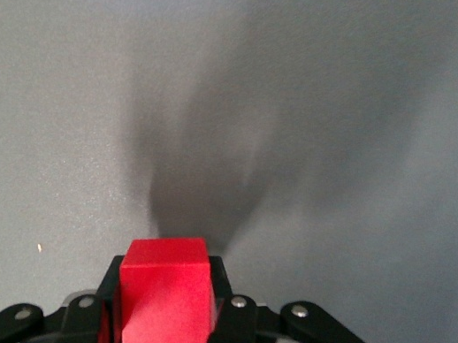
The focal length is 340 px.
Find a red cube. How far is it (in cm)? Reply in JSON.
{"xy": [166, 288], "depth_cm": 13.0}
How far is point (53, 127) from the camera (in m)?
0.166
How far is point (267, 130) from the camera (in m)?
0.161
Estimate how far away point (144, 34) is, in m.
0.152
